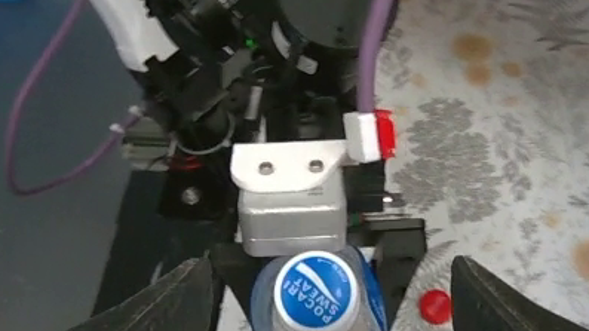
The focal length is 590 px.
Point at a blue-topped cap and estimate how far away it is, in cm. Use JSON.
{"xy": [316, 285], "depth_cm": 19.5}
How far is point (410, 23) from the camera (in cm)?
69.9
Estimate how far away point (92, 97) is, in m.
0.69
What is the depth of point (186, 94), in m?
0.53
